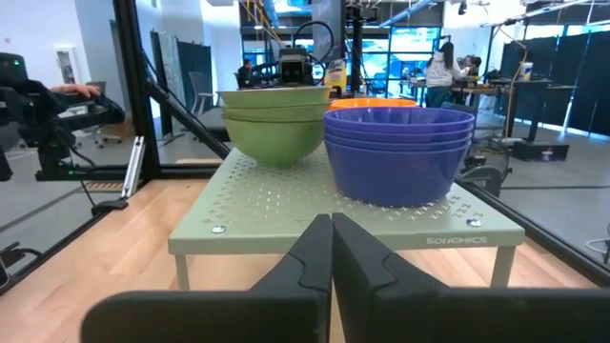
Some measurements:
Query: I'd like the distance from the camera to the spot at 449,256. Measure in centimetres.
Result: Depth: 43.1 centimetres.
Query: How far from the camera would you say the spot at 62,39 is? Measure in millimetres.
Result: Estimated at 3870 millimetres.
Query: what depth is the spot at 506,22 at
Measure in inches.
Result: It's roughly 165.9 inches from the lens.
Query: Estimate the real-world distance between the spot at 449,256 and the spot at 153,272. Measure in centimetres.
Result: It comes to 40.5 centimetres.
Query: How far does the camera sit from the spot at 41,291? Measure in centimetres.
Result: 37.1 centimetres, roughly.
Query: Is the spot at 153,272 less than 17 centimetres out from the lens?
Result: Nope.
